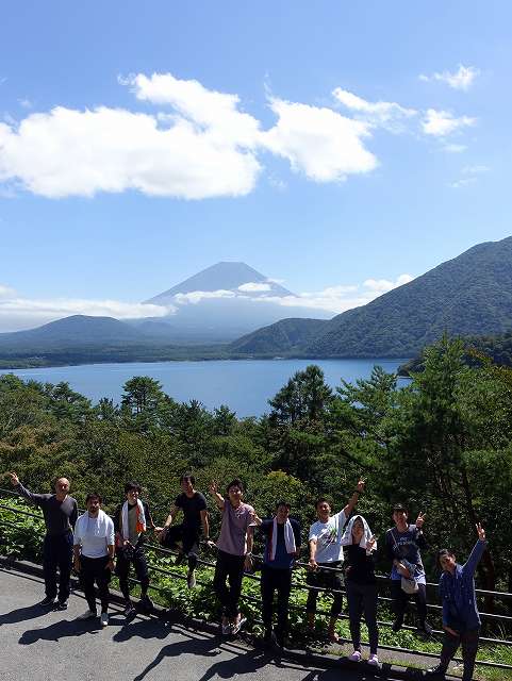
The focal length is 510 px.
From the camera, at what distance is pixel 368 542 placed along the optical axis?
5.14 m

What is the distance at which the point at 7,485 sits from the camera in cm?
2311

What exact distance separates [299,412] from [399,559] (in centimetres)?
4602

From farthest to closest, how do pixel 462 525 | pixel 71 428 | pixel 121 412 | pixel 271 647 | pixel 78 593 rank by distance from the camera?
pixel 121 412, pixel 71 428, pixel 462 525, pixel 78 593, pixel 271 647

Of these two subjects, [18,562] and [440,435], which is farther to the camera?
[440,435]

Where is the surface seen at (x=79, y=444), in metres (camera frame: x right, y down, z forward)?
(-11.83, 6.95, 34.47)

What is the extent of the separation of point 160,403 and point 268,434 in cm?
2396

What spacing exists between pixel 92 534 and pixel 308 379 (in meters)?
44.7

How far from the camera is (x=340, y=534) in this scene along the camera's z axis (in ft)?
18.6

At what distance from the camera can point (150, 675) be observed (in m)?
4.78

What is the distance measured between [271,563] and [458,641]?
6.02ft

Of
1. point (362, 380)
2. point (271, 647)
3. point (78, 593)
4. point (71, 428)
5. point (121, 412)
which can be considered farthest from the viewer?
point (121, 412)

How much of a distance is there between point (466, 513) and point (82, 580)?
36.0 feet

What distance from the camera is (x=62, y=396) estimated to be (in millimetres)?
72812

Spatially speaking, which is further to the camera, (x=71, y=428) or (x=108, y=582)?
(x=71, y=428)

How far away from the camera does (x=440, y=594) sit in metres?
4.67

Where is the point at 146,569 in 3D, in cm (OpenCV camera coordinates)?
(-129, 270, 605)

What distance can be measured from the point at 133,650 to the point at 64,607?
1.38 metres

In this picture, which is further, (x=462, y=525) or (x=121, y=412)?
(x=121, y=412)

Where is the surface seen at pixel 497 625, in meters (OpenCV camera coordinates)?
(4.64, 5.47, 9.88)

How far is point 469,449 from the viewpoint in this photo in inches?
531

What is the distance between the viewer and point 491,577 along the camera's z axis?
1193 cm

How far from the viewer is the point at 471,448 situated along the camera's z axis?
13.7 meters
